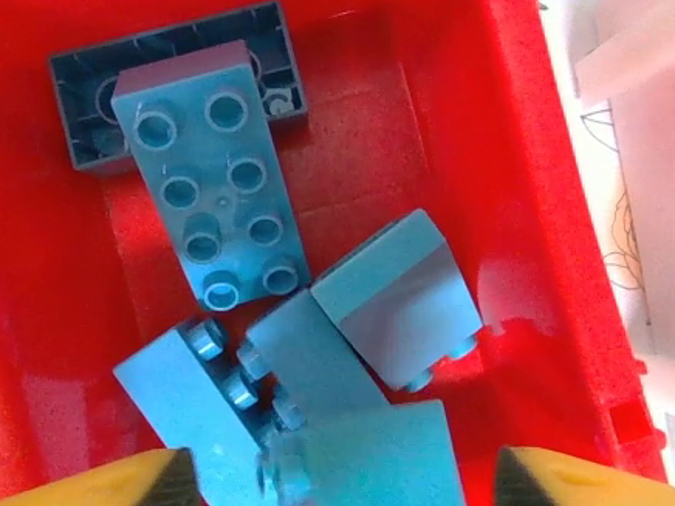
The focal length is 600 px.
Query: How far from the camera would you say the point at (593,257) is? Reply in plain English.
Result: Approximately 10.8 cm.
Query: Say which is nearer to the lens: the point at (31,263) or the point at (172,370). Reply in plain English.
Result: The closer one is the point at (31,263).
Query: Depth of the point at (205,444) from the viewer? Reply in plain English.
Result: Depth: 15.0 cm.
Query: Depth to the point at (48,229), please. Reply in plain English.
Result: The point at (48,229) sits about 13.9 cm away.
